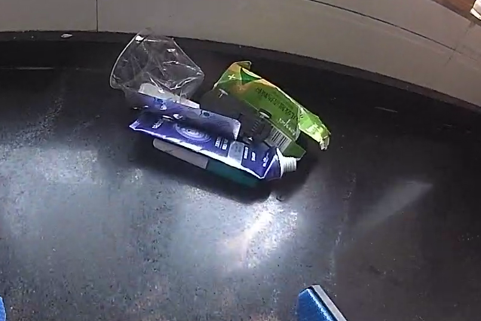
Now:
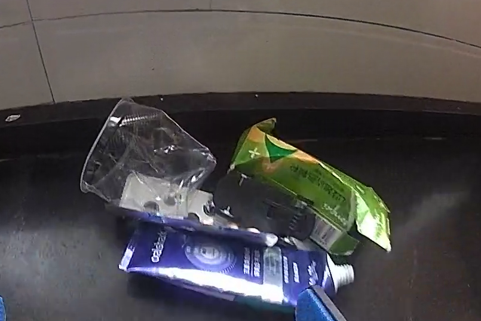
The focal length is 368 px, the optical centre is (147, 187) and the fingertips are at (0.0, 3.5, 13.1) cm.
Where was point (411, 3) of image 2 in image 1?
out of view
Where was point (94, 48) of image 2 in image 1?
out of view
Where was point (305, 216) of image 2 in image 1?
[264, 123]
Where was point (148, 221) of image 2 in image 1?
[153, 109]
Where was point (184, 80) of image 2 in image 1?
[191, 28]
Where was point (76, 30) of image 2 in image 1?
out of view
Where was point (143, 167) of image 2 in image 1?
[155, 71]
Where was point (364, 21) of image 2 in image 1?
[326, 3]
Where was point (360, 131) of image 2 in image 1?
[319, 88]
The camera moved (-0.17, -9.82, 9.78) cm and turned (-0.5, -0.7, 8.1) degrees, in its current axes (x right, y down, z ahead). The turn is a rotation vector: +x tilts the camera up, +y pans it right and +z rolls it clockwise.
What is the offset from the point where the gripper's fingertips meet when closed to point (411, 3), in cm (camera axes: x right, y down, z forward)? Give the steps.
Same point in image 1: out of view, so can't triangulate
Depth ≈ 19.1 cm
Right of the camera ≈ 19.4 cm
Down from the camera ≈ -13.5 cm
Offset = (right, down, depth) − fingertips = (19.4, -13.5, 19.1) − (0.0, 3.5, 13.1) = (19.4, -17.0, 6.0) cm
Is that point where the fingertips would close? no
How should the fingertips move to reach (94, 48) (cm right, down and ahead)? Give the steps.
Same point in image 1: out of view, so can't triangulate
Depth ≈ 22.9 cm
Right of the camera ≈ -3.5 cm
Down from the camera ≈ -9.2 cm
Offset = (right, down, depth) − fingertips = (-3.5, -9.2, 22.9) − (0.0, 3.5, 13.1) = (-3.5, -12.7, 9.8) cm
Is that point where the fingertips would close? no
